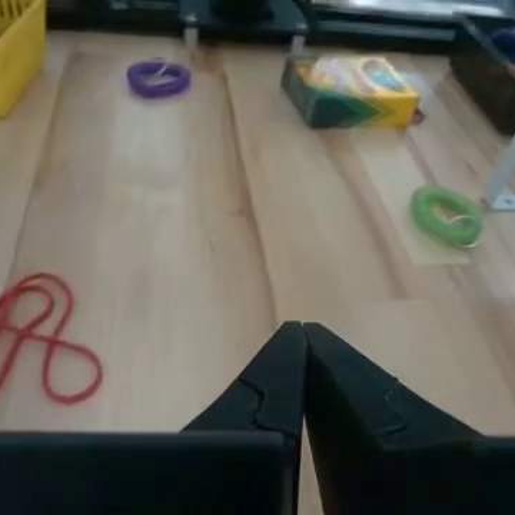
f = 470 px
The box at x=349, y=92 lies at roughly 37.2 cm from the camera.
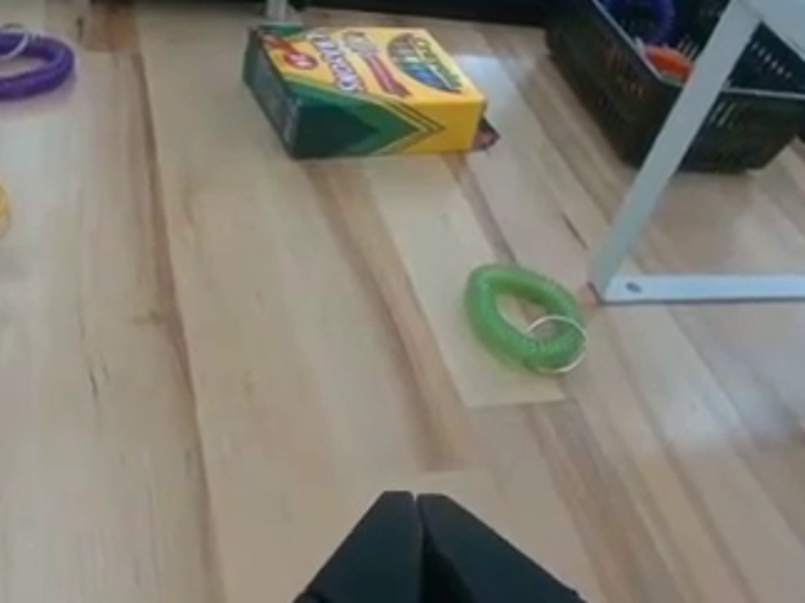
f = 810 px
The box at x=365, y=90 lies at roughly 36.5 cm from the camera.
